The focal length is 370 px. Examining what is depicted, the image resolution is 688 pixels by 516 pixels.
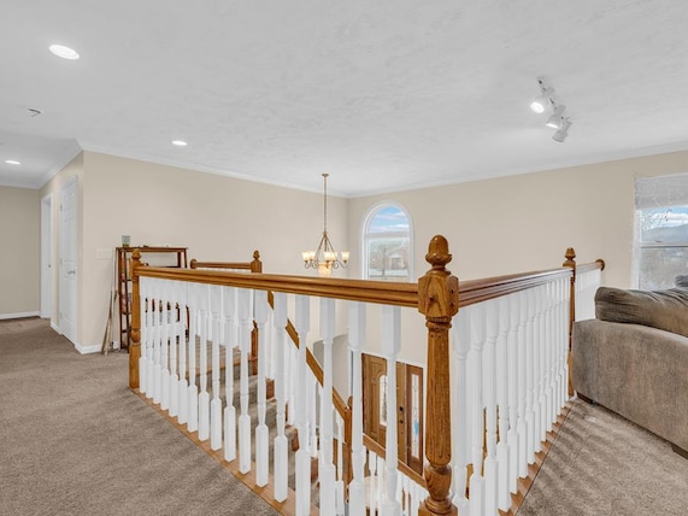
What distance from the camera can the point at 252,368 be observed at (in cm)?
322

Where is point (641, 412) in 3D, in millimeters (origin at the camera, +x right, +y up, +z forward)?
(1541, -803, 1961)

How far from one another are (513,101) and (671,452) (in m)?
2.44

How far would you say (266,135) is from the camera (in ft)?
12.3

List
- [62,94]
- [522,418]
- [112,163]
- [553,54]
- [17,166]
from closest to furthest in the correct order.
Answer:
[522,418]
[553,54]
[62,94]
[112,163]
[17,166]

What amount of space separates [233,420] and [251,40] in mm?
2053

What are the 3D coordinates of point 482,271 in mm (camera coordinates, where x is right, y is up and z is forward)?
(2036, -203, 5507)

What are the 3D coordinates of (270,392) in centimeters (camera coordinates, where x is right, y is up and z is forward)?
(-60, -109, 299)

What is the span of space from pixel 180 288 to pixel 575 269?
8.48 ft

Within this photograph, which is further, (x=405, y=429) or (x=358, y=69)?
(x=405, y=429)

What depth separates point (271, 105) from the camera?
3.02m

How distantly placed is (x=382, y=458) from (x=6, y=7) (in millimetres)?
3639

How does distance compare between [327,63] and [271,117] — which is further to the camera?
[271,117]

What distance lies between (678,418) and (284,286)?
6.35ft

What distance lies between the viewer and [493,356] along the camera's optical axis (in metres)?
1.25

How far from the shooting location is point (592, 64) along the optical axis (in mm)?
2402

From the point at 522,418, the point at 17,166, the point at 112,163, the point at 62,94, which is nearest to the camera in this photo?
the point at 522,418

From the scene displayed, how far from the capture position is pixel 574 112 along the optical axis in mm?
3192

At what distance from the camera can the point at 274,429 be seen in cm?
260

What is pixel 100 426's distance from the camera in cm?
214

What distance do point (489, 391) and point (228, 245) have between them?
454cm

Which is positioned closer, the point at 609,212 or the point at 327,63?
the point at 327,63

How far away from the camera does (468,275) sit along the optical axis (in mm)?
5619
